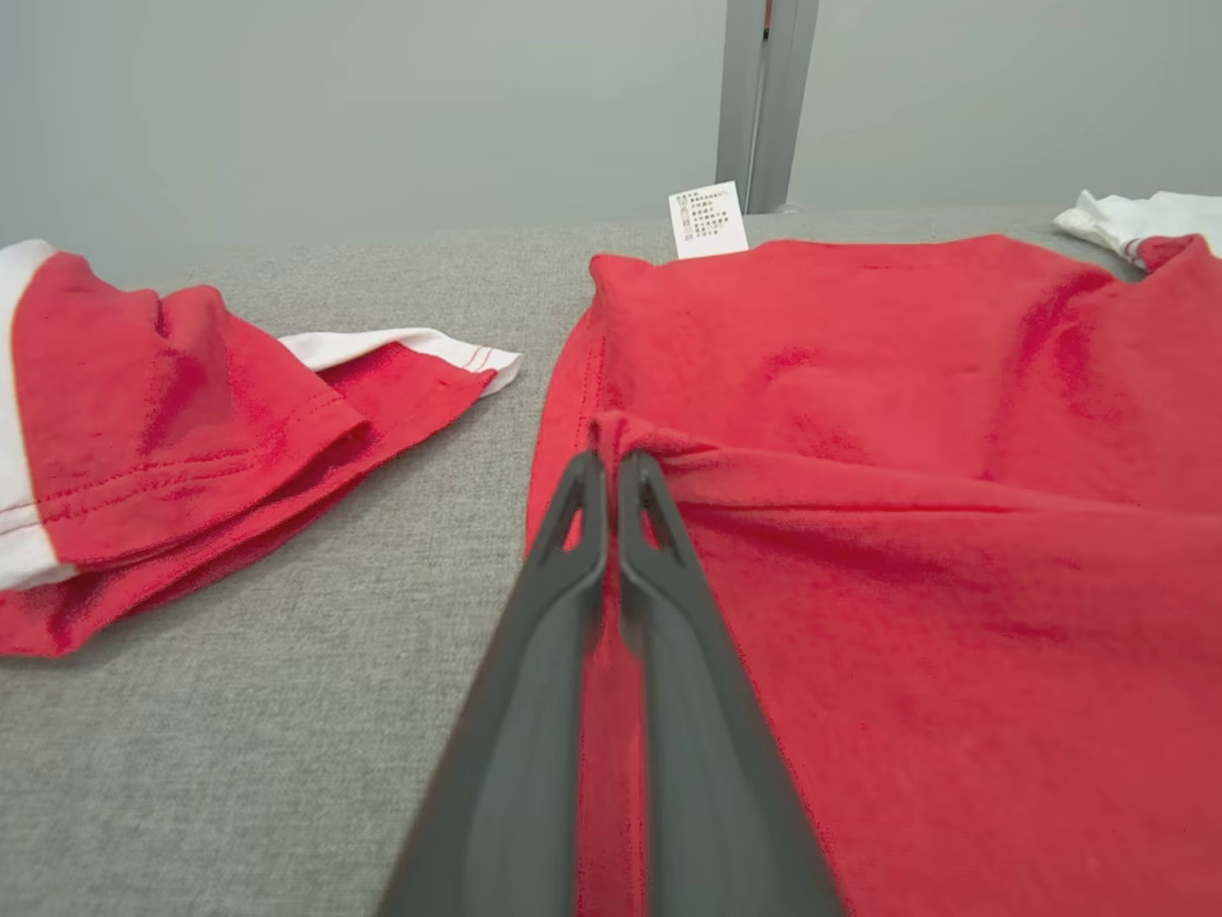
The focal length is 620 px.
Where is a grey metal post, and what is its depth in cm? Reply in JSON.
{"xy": [773, 106], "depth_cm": 54.9}
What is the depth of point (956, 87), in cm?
53.4
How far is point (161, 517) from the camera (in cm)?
14.1
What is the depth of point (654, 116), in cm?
55.5
